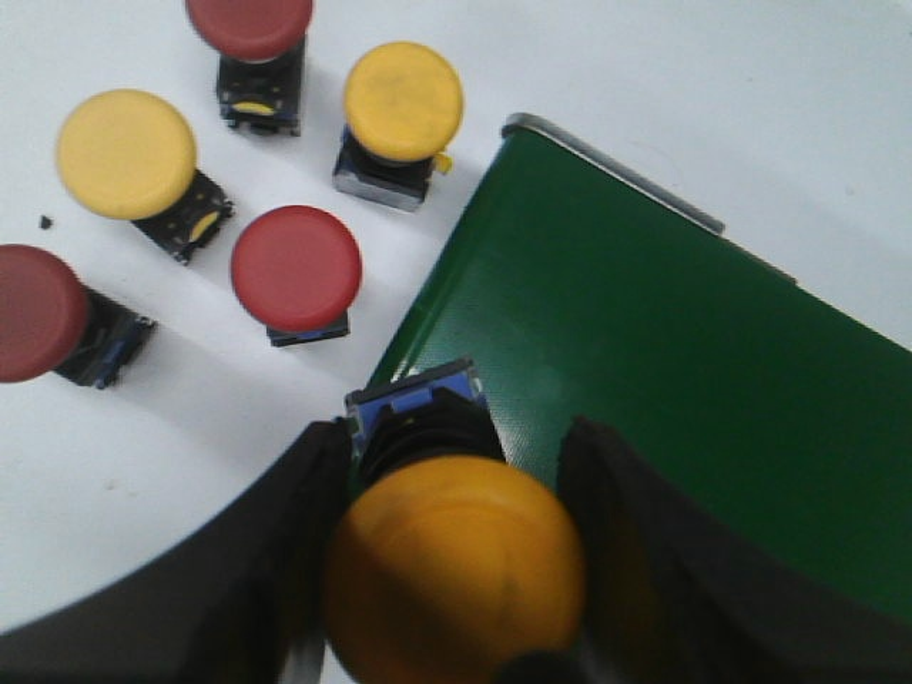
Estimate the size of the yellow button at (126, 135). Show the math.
Physical span ≈ 3.8 cm
Opposite edges: (126, 90), (126, 218)
Span in pixels = 218 - 90 = 128 px
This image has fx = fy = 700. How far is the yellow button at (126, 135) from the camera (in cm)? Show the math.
Depth = focal length · physical span / span in pixels = 700 · 3.8 / 128 = 20.8 cm
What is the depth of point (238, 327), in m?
0.275
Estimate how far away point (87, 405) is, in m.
0.263
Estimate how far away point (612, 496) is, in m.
0.100
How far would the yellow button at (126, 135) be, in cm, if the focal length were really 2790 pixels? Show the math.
Depth = focal length · physical span / span in pixels = 2790 · 3.8 / 128 = 82.8 cm
